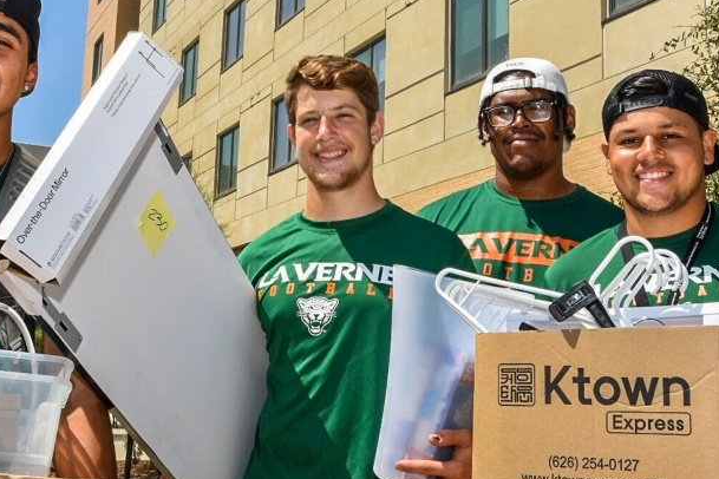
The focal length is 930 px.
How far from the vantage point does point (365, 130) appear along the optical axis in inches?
115

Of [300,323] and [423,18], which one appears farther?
[423,18]

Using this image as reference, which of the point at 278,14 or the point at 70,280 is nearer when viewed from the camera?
the point at 70,280

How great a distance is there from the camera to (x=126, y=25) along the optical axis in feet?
90.2

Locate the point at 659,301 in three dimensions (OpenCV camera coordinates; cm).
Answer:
(79, 16, 250)

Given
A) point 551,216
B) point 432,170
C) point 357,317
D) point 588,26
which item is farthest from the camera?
point 432,170

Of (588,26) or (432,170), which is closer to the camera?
(588,26)

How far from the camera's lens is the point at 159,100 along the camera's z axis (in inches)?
83.6

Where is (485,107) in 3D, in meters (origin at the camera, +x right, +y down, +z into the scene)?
(0.50, -0.52, 3.67)

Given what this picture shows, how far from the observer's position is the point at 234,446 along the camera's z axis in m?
2.69

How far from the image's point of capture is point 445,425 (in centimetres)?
234

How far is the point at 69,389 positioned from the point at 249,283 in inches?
43.3

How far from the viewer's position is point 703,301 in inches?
95.9

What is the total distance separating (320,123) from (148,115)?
89 centimetres

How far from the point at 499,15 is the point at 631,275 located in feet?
33.3

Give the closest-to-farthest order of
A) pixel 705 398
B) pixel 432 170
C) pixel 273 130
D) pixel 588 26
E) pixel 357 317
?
pixel 705 398
pixel 357 317
pixel 588 26
pixel 432 170
pixel 273 130

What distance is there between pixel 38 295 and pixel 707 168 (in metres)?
1.93

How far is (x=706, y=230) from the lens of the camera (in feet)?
8.55

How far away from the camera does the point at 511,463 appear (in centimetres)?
207

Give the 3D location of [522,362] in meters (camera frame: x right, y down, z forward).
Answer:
(0.36, 0.27, 2.07)

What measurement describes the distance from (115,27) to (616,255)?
26902 mm

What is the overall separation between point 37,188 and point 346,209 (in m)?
1.28

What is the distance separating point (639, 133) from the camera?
2669 mm
